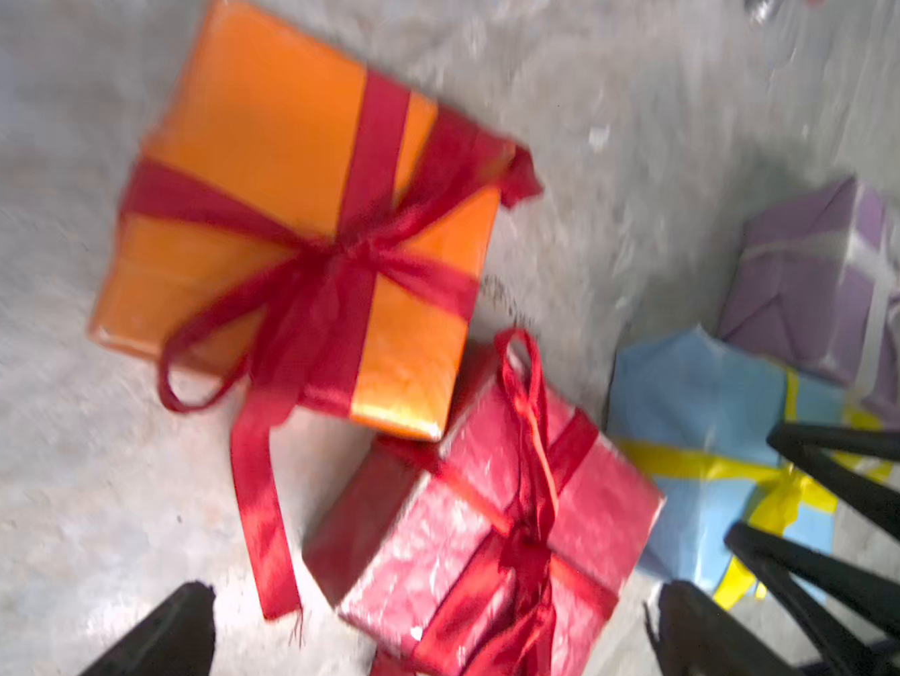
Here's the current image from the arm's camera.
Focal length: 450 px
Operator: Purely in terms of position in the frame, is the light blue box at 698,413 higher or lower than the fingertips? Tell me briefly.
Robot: In the frame, the light blue box at 698,413 appears higher than the fingertips.
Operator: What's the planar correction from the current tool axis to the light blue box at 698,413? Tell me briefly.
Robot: You'd move 152 mm to the right and 64 mm down.
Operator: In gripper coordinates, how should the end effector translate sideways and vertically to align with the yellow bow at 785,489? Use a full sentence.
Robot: The gripper should go 206 mm to the right and 104 mm down.
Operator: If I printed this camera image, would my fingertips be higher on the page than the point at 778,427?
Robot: No.
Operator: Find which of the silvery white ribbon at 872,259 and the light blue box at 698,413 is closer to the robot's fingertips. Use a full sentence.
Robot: The fingertips lie closer to one of the silvery white ribbon at 872,259 and the light blue box at 698,413: the light blue box.
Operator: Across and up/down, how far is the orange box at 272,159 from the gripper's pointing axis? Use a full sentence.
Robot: It's 62 mm to the left and 68 mm up in the gripper's frame.
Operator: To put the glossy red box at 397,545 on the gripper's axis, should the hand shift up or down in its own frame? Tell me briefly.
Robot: Go down.
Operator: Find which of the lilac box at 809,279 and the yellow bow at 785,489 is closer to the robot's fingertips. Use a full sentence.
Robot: The fingertips lie closer to one of the lilac box at 809,279 and the yellow bow at 785,489: the yellow bow.
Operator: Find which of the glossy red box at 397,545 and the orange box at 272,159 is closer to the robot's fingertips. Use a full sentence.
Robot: The fingertips lie closer to one of the glossy red box at 397,545 and the orange box at 272,159: the glossy red box.
